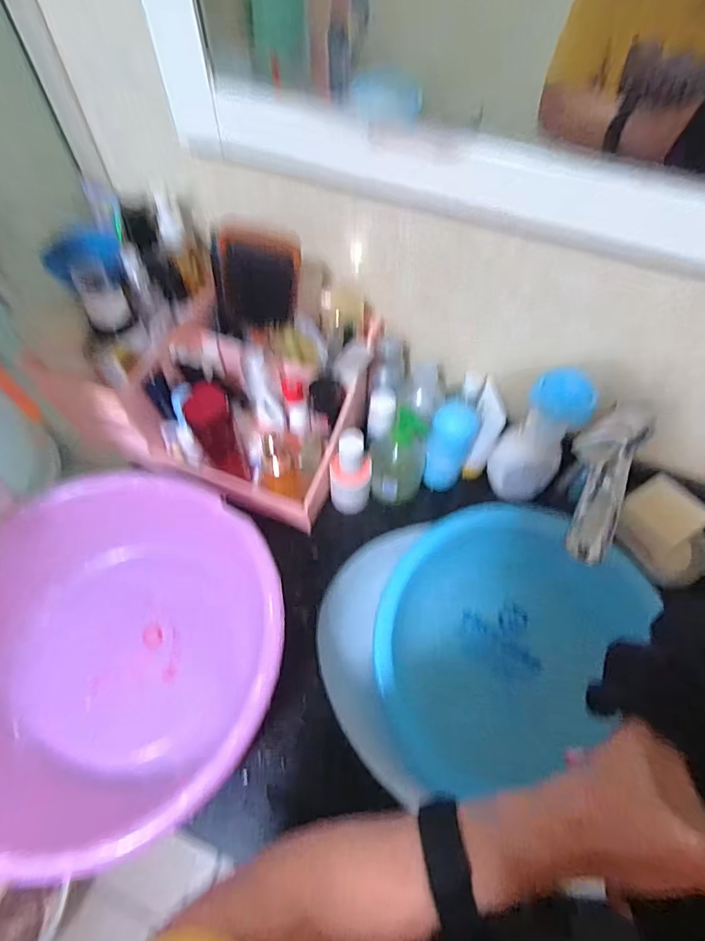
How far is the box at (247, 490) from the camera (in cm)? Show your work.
Edges: (159, 343), (361, 423)
Actual span ≈ 27.0 cm
Apparent span = √((361 − 159)² + (423 − 343)²) = 217 px
Focal length ≈ 470 px
Depth = focal length × actual span ÷ apparent span = 470 × 27.0 ÷ 217 = 58.5 cm
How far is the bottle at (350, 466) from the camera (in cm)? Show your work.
Edges: (350, 428), (350, 514)
Actual span ≈ 10.7 cm
Apparent span = 514 − 428 = 86 px
Depth = focal length × actual span ÷ apparent span = 470 × 10.7 ÷ 86 = 58.5 cm
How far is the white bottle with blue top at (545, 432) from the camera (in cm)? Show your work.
Edges: (581, 370), (501, 499)
Actual span ≈ 18.1 cm
Apparent span = √((581 − 501)² + (499 − 370)²) = 152 px
Depth = focal length × actual span ÷ apparent span = 470 × 18.1 ÷ 152 = 56.0 cm
